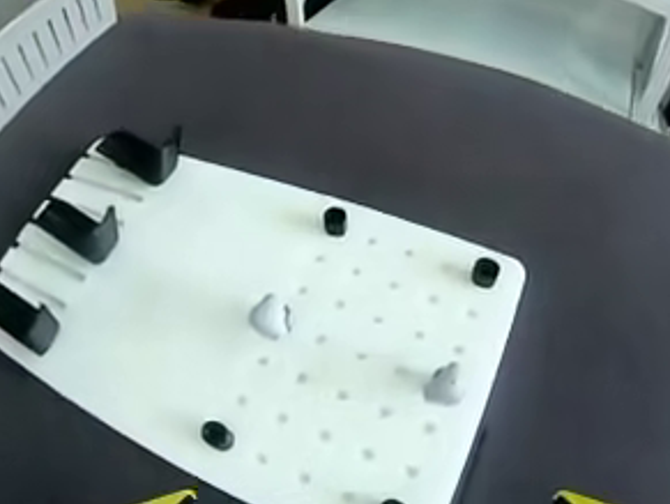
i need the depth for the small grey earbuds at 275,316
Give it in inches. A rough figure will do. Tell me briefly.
It's 8 inches away.
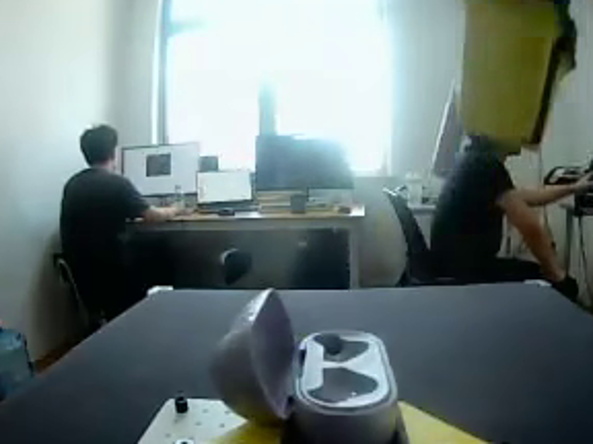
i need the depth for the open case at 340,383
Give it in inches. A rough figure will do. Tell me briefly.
It's 4 inches away.
